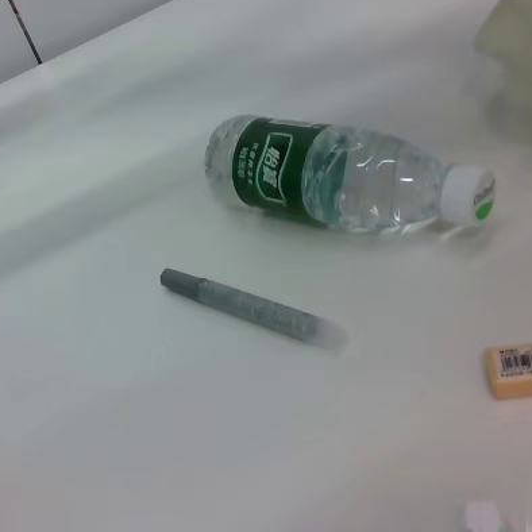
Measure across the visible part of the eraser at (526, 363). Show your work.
True size ≈ 2.4 cm
Edges: (524, 344), (530, 397)
Size in pixels = √((530 − 524)² + (397 − 344)²) = 53 px
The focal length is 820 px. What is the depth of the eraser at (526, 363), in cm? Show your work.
Depth = focal length × true size / size in pixels = 820 × 2.4 / 53 = 37.1 cm
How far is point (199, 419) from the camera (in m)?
0.419
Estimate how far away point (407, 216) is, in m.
0.471
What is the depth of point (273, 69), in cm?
71.3
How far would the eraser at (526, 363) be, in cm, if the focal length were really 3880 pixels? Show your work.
Depth = focal length × true size / size in pixels = 3880 × 2.4 / 53 = 175.7 cm
